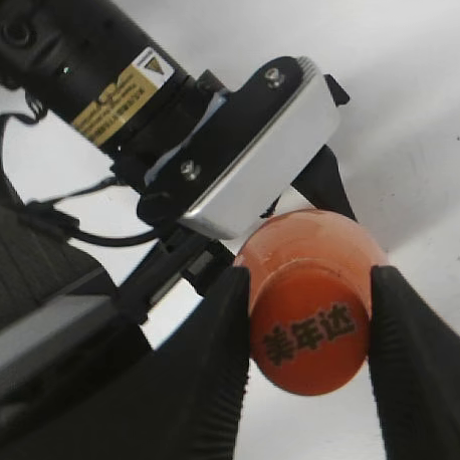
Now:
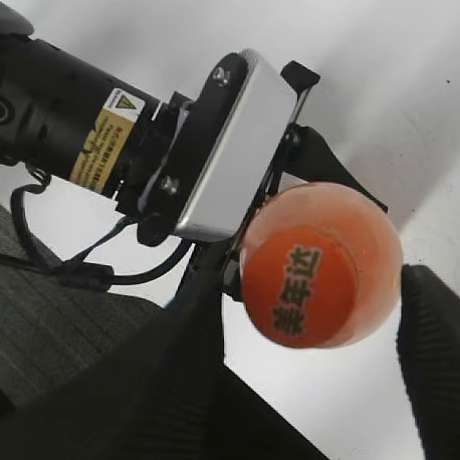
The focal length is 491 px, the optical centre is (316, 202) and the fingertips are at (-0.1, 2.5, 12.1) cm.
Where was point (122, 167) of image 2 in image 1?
[131, 129]
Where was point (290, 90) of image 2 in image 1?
[336, 113]
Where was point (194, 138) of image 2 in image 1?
[228, 130]
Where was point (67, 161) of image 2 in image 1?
[75, 104]
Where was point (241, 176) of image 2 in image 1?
[264, 184]
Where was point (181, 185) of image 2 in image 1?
[201, 174]
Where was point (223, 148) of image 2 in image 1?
[256, 150]
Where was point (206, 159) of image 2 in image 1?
[236, 156]
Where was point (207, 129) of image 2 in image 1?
[245, 125]
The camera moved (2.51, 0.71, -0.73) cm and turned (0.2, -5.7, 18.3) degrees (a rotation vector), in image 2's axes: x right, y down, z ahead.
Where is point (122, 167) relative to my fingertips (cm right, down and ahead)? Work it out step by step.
In image 1: (131, 129)
Lens distortion: small
Corrected for the turn = (131, 129) rotated by (-0.2, 5.7, -18.3) degrees = (172, 185)
Shift in x = 172 - 122 = 50 px
Pixels from centre = 172 - 316 = -144 px
Depth = (focal length * move right - pixels from centre * move ahead) / shift = (491 * 2.51 - (-144) * (-0.73)) / 50 = (1232.41 - 105.12) / 50 = 1127.29 / 50 = 22.5 cm
Right of the camera = (x - centre x) * depth / focal length = (122 - 316) * 22.5 / 491 = -8.9 cm
Down from the camera = (y - centre y) * depth / focal length = (167 - 202) * 22.5 / 491 = -1.6 cm
Offset = (right, down, depth) - fingertips = (-8.9, -1.6, 22.5) - (-0.1, 2.5, 12.1) = (-8.8, -4.1, 10.4) cm
Between the fingers? no
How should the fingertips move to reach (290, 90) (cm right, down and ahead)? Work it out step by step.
In image 1: (336, 113)
Lens distortion: small
Corrected for the turn = (336, 113) rotated by (-0.2, 5.7, -18.3) degrees = (355, 105)
Shift in x = 355 - 290 = 65 px
Pixels from centre = 355 - 316 = 39 px
Depth = (focal length * move right - pixels from centre * move ahead) / shift = (491 * 2.51 - 39 * (-0.73)) / 65 = (1232.41 - (-28.47)) / 65 = 1260.88 / 65 = 19.4 cm
Right of the camera = (x - centre x) * depth / focal length = (290 - 316) * 19.4 / 491 = -1.0 cm
Down from the camera = (y - centre y) * depth / focal length = (90 - 202) * 19.4 / 491 = -4.4 cm
Offset = (right, down, depth) - fingertips = (-1.0, -4.4, 19.4) - (-0.1, 2.5, 12.1) = (-0.9, -6.9, 7.3) cm
Between the fingers? no
